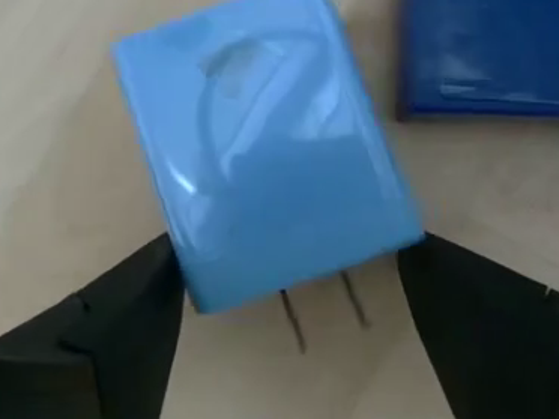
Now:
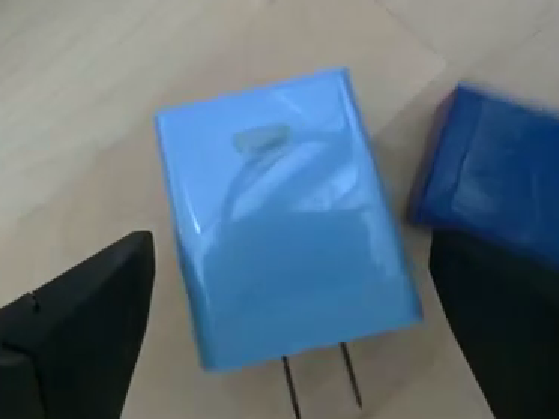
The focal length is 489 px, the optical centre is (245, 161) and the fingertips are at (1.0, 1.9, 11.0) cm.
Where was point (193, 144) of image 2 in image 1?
[155, 79]
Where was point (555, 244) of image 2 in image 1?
[555, 92]
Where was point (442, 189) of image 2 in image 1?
[426, 73]
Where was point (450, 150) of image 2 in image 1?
[423, 26]
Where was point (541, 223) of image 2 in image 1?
[537, 76]
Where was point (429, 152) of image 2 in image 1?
[402, 35]
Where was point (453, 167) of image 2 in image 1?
[431, 45]
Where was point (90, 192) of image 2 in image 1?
[71, 165]
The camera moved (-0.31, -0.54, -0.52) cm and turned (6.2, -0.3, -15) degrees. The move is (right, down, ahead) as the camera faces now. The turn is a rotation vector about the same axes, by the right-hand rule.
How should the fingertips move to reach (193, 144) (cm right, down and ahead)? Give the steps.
In image 1: (155, 79)
Lens distortion: small
With the camera's turn undone = (155, 79) rotated by (-6.2, 0.3, 15) degrees = (176, 112)
Disparity in y = 112 − 144 = -32 px
Pixels from centre = 112 − 161 = -49 px
Depth = (focal length × move down − pixels from centre × move ahead) ÷ disparity = (489 × (-0.54) − (-49) × (-0.52)) ÷ (-32) = (-264.06 − 25.48) ÷ (-32) = -289.54 ÷ (-32) = 9.0 cm
Right of the camera = (x − centre x) × depth ÷ focal length = (193 − 245) × 9.0 ÷ 489 = -1.0 cm
Down from the camera = (y − centre y) × depth ÷ focal length = (144 − 161) × 9.0 ÷ 489 = -0.3 cm
Offset = (right, down, depth) − fingertips = (-1.0, -0.3, 9.0) − (1.0, 1.9, 11.0) = (-2.0, -2.2, -2.0) cm
Is that point where the fingertips would close? no
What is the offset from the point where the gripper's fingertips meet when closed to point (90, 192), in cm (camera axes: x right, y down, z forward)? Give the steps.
In image 1: (71, 165)
Lens distortion: small
With the camera's turn undone = (71, 165) rotated by (-6.2, 0.3, 15) degrees = (72, 172)
Disparity in y = 172 − 192 = -20 px
Pixels from centre = 172 − 161 = 11 px
Depth = (focal length × move down − pixels from centre × move ahead) ÷ disparity = (489 × (-0.54) − 11 × (-0.52)) ÷ (-20) = (-264.06 − (-5.72)) ÷ (-20) = -258.34 ÷ (-20) = 12.9 cm
Right of the camera = (x − centre x) × depth ÷ focal length = (90 − 245) × 12.9 ÷ 489 = -4.1 cm
Down from the camera = (y − centre y) × depth ÷ focal length = (192 − 161) × 12.9 ÷ 489 = 0.8 cm
Offset = (right, down, depth) − fingertips = (-4.1, 0.8, 12.9) − (1.0, 1.9, 11.0) = (-5.1, -1.1, 1.9) cm
Is that point where the fingertips would close? no
